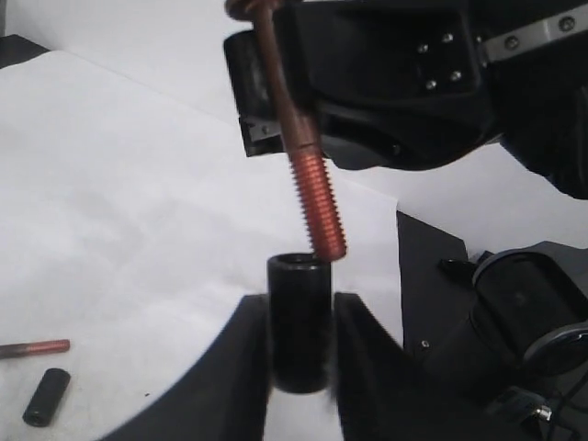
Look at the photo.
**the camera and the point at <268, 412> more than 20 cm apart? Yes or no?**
Yes.

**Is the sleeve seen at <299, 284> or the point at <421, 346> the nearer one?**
The sleeve seen at <299, 284>.

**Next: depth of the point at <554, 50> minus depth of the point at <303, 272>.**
4.0 cm.

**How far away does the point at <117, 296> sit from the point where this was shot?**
38.7 cm.

